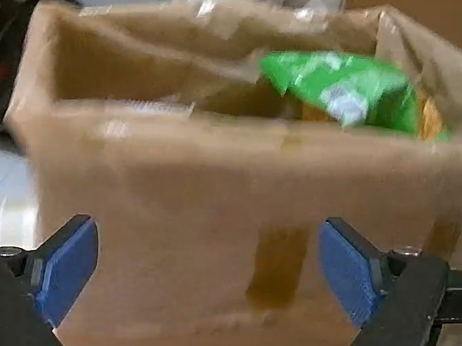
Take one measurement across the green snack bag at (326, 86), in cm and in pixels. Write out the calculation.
True span ≈ 10.0 cm
Edge pixels: (264, 78), (418, 100)
Apparent span = √((418 − 264)² + (100 − 78)²) = 156 px
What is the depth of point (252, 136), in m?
0.207
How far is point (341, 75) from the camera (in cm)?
31.1
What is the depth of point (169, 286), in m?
0.235
